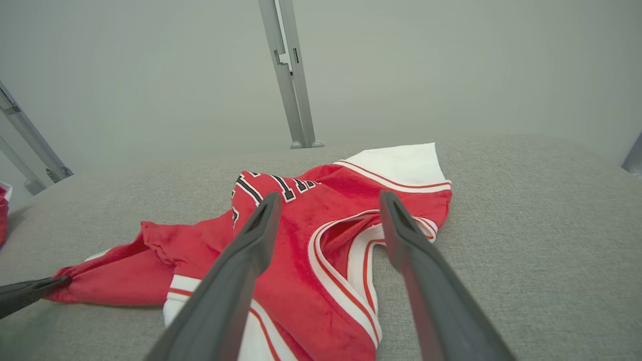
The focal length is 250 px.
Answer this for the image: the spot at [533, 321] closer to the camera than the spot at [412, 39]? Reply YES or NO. YES
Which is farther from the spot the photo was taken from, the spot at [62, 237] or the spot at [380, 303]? The spot at [62, 237]
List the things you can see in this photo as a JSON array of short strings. ["red and white garment with lettering", "two dark gripper fingers", "dark tool at the left holding the fabric", "red material at the left edge", "grey surface", "grey metal posts", "pale wall"]
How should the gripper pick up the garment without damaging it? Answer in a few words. Pinch a loose fold gently and lift slowly.
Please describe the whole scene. A crumpled red and white garment with dark lettering lies on a grey surface, with two dark gripper fingers reaching over it. A dark tool holds the end of the fabric at the left, and a bit more red material shows at the left edge. Behind are a pale wall and some grey metal posts.
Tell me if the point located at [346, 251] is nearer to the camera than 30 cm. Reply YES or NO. YES
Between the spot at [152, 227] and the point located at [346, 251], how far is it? 21.3 cm
